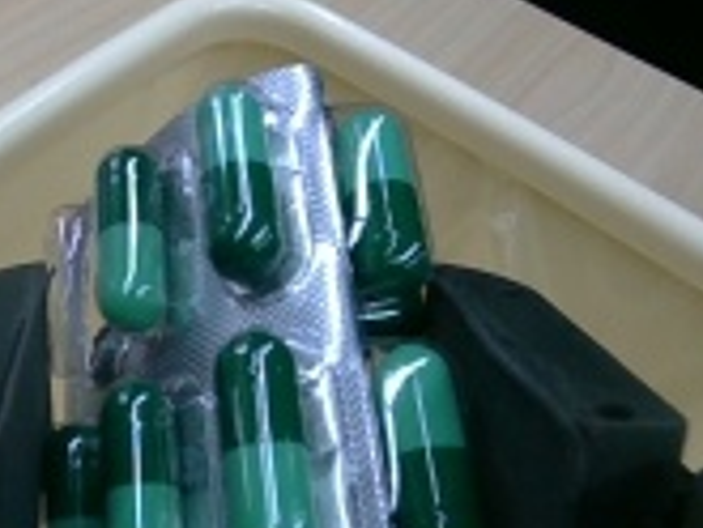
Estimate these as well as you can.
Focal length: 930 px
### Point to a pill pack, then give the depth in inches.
column 244, row 385, 3.3 in

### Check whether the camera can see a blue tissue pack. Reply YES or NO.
NO

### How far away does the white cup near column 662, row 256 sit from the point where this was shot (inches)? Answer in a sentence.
This image doesn't seem to have a white cup in it.

